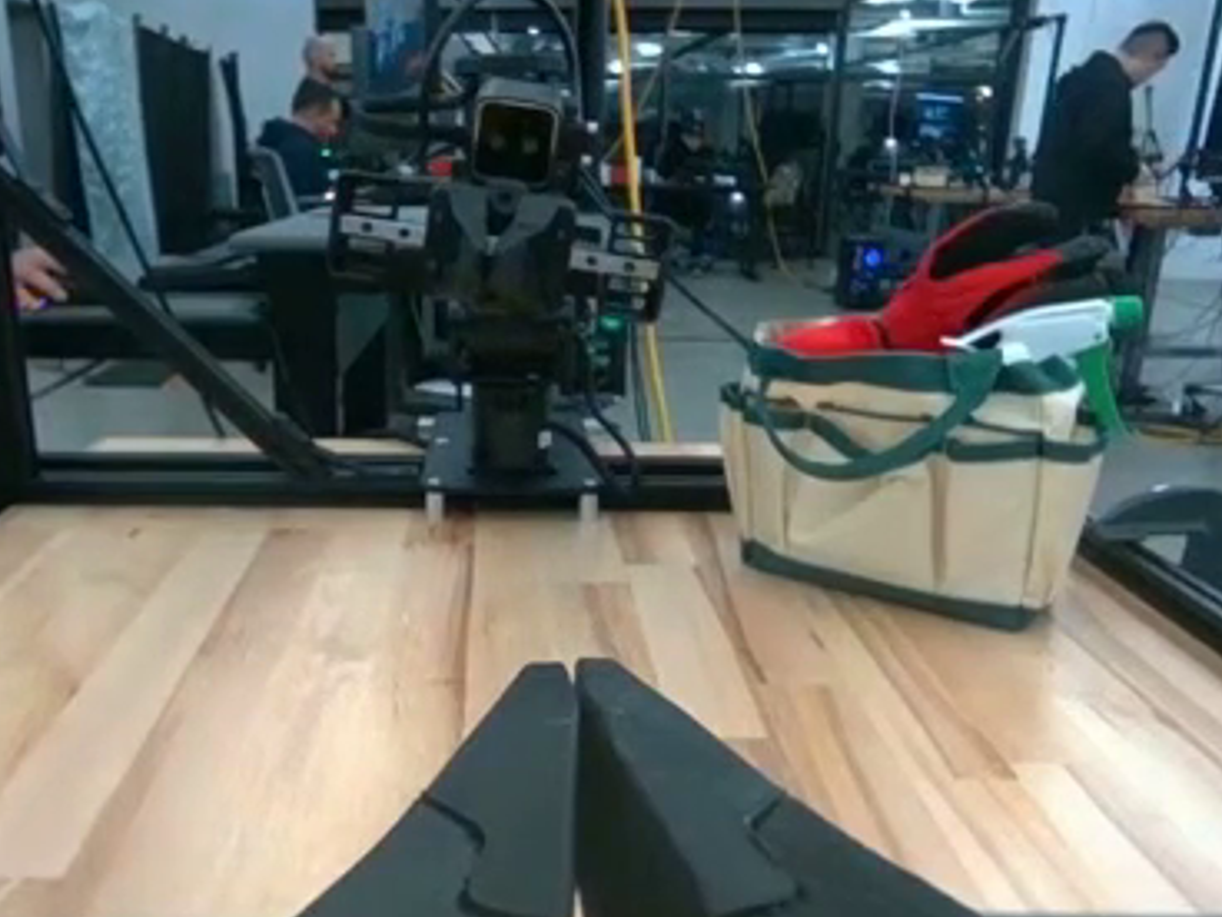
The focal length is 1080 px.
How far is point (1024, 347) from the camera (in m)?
0.555
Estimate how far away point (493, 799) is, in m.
0.073
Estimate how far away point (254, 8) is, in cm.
544.6
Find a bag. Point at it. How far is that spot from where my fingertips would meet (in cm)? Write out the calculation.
Where the fingertips would meet: pixel (573, 703), depth ≈ 10.9 cm
Bag: pixel (918, 460), depth ≈ 55.9 cm
Forward = object depth - fingertip depth = 55.9 - 10.9 = 45.0 cm
Right of the fingertips ≈ 22.4 cm
Down from the fingertips ≈ -5.0 cm
Total distance = √(forward² + right² + down²) = √(45.0² + 22.4² + (-5.0)²) = 50.5 cm
